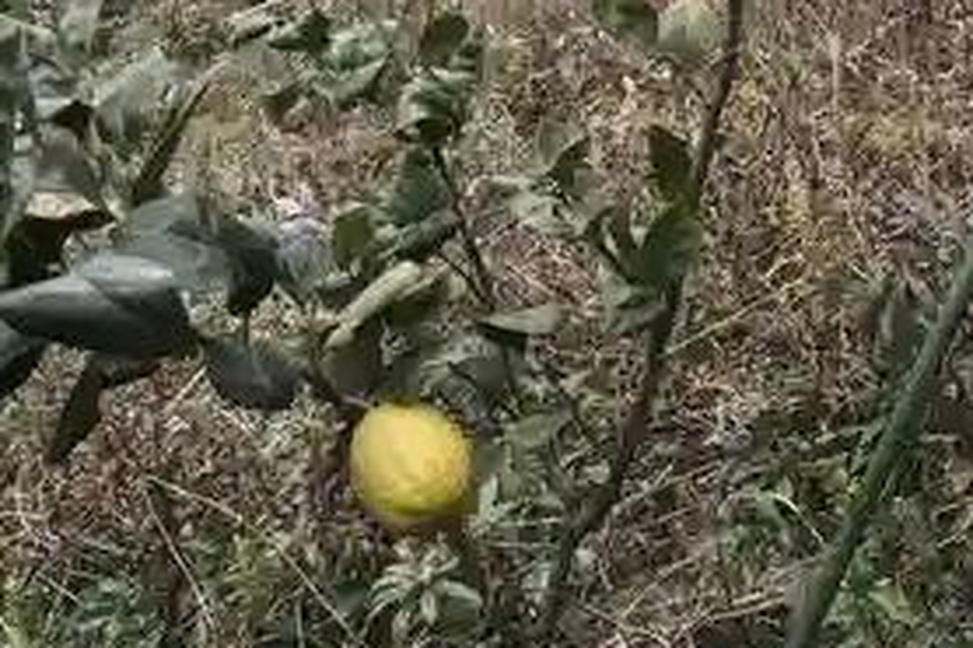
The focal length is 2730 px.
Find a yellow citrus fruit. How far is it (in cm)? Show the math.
Location: (411, 467)
Edge pixels: (369, 411), (453, 520)
Size in pixels = √((453 − 369)² + (520 − 411)²) = 138 px
Physical size ≈ 7.2 cm
Distance from the camera = focal length × physical size / size in pixels = 2730 × 7.2 / 138 = 142.4 cm
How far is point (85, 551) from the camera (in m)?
1.677
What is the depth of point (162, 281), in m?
1.403
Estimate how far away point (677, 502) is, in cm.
164.3
